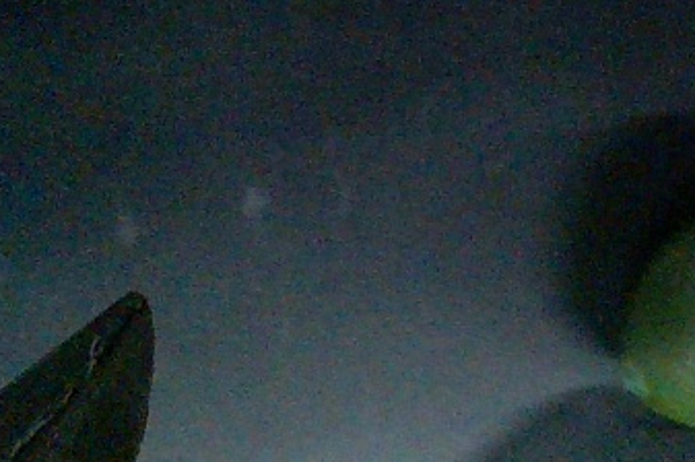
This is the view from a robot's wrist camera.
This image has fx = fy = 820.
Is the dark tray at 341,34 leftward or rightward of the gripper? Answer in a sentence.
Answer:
For alignment with the dark tray at 341,34, the direction of travel is left.
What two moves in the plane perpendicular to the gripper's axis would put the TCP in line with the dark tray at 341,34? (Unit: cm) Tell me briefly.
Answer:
Move 3.4 centimetres left and 3.0 centimetres down.
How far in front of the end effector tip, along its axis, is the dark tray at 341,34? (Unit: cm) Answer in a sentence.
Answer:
Counting only the direction the gripper points, the dark tray at 341,34 is ahead of the jaw tips by 16.7 centimetres.
